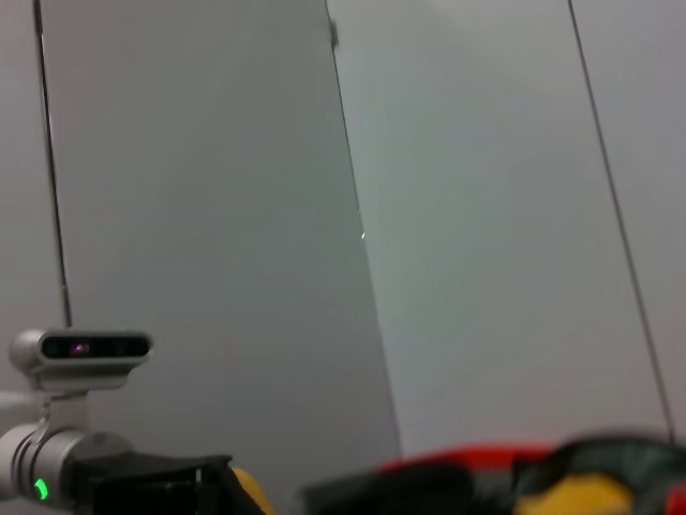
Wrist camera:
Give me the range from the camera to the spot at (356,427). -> Roughly 85.8 cm.
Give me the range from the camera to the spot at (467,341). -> Roughly 80.5 cm.
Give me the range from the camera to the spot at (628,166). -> Roughly 61.3 cm.
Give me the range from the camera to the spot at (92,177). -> Roughly 79.6 cm.
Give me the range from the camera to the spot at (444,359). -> Roughly 84.4 cm.
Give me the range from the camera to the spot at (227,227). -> Roughly 84.0 cm.
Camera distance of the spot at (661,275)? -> Roughly 58.8 cm.
